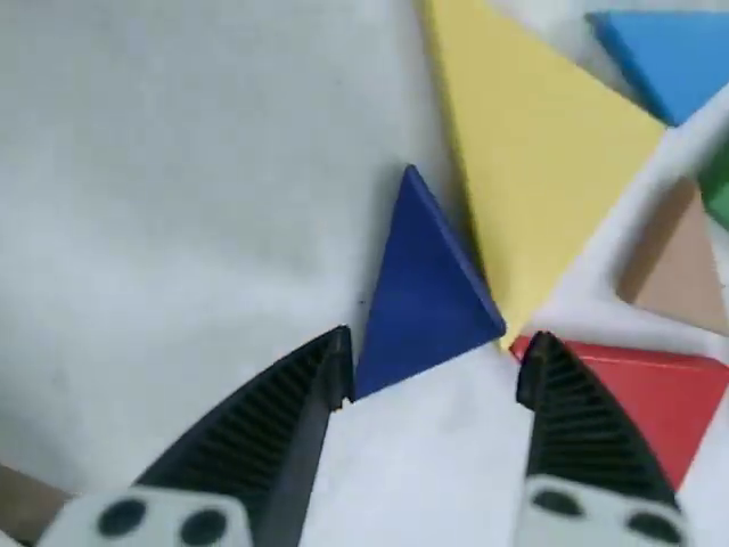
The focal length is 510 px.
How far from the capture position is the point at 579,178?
12.4 centimetres

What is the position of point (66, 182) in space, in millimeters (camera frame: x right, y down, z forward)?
(-74, -22, 123)

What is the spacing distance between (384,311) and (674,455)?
104mm

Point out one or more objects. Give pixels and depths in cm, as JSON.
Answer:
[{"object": "red triangle", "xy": [649, 386], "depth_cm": 14.9}, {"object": "yellow triangle", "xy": [524, 195], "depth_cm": 12.4}, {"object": "dark blue triangle", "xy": [422, 296], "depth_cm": 12.8}]

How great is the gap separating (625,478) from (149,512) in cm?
7.2

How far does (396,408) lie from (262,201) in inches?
2.80

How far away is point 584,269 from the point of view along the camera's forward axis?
0.461 ft

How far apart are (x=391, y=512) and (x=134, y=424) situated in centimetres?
8.2

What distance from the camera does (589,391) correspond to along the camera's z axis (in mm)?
101

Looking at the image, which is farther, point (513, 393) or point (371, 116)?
point (513, 393)

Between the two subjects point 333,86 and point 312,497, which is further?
point 312,497

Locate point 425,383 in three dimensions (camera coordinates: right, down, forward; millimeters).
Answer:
(14, 32, 149)

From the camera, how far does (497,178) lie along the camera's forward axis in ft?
0.400

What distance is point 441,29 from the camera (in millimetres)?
109

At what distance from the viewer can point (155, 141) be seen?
0.121 meters

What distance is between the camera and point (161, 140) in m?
0.121

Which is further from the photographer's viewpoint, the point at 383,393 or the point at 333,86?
the point at 383,393

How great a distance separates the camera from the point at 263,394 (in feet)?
0.334
